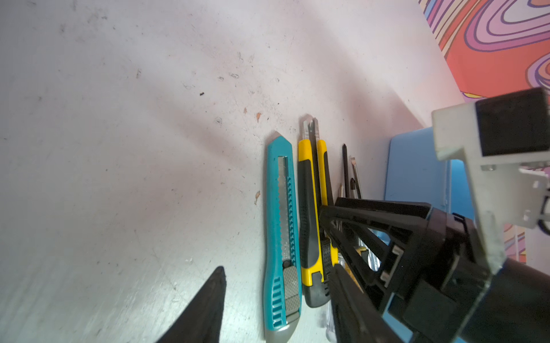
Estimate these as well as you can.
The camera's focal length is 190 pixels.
Tell me the gap between the fingertips and the teal knife at (281, 213). Tell me briefly. About 0.074 m.
